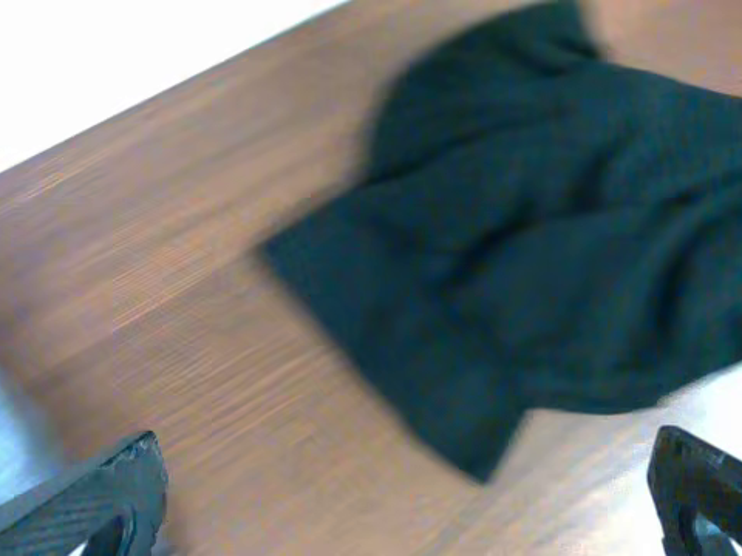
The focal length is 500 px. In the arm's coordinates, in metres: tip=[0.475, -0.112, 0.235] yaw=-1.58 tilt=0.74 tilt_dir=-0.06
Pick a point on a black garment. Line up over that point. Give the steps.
Black garment: at (611, 226)
Spot straight below the gripper: (391, 435)
Error right in the picture ≈ 0.157 m
Error up in the picture ≈ 0.146 m
Picture right, in the arm's axes = (cos(yaw), sin(yaw)) = (cos(-1.58), sin(-1.58)) = (-0.009, -1.000)
Picture up, in the arm's axes = (-sin(yaw), cos(yaw)) = (1.000, -0.009)
Move = error right * picture right + error up * picture up = 0.157 * (-0.009, -1.000) + 0.146 * (1.000, -0.009) = (0.145, -0.158) m
New position = tip + move = (0.475, -0.112) + (0.145, -0.158) = (0.620, -0.270) m
Length of the move = sqrt(0.145^2 + (-0.158)^2) = 0.214 m
Lined up before the move (within 0.02 m)? 0.214 >= 0.02, so no
